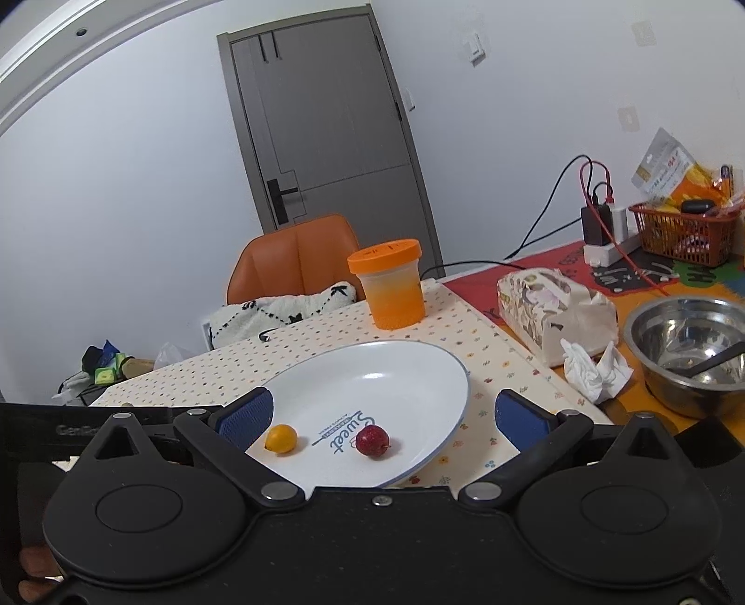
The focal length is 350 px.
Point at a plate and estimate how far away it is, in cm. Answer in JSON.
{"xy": [407, 387], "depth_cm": 31.0}
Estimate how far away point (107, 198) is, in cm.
140.8
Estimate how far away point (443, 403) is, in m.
0.263
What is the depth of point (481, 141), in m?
1.129
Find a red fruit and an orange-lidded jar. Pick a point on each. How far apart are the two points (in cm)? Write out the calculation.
Red fruit: pixel (371, 442), depth ≈ 23.5 cm
Orange-lidded jar: pixel (386, 270), depth ≈ 44.7 cm
Difference in the image plane ≈ 14.5 cm
Depth difference = 44.7 - 23.5 = 21.2 cm
Total distance = sqrt(difference in the image plane^2 + depth difference^2) = sqrt(14.5^2 + 21.2^2) = 25.7 cm
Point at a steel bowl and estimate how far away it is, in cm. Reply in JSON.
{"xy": [673, 332], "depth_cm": 22.3}
